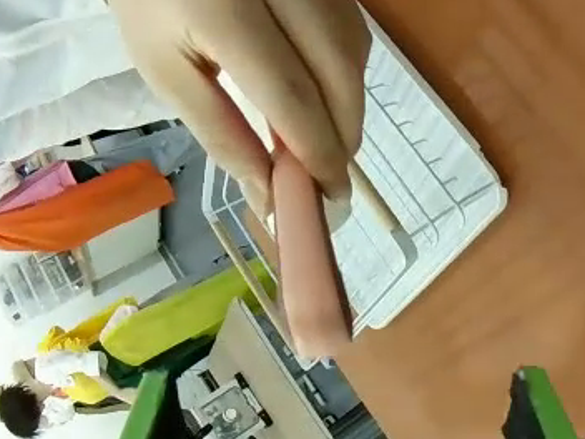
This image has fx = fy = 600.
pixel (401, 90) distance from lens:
607mm
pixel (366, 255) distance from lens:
868mm
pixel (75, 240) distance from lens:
2690mm
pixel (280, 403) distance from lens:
2175mm
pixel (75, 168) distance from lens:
2603mm
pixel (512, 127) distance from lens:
526mm
